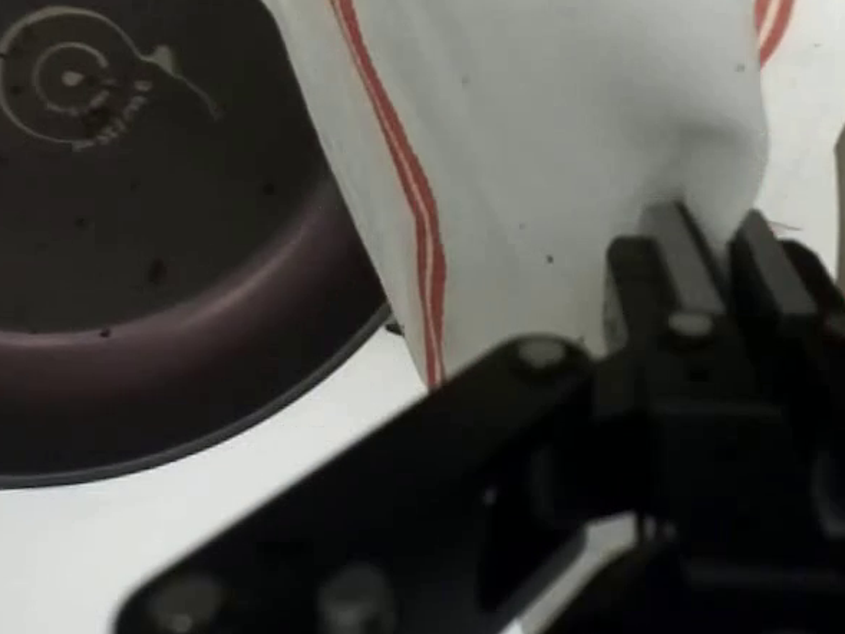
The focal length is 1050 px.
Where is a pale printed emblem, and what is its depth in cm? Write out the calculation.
Location: (71, 78)
Edge pixels: (80, 9), (115, 141)
Size in the image = sqrt((115 - 80)^2 + (141 - 9)^2) = 137 px
Actual size: about 5.6 cm
Depth = focal length * actual size / size in the image = 1050 * 5.6 / 137 = 42.9 cm
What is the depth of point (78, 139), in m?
0.438
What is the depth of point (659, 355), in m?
0.125
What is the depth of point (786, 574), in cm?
8.1
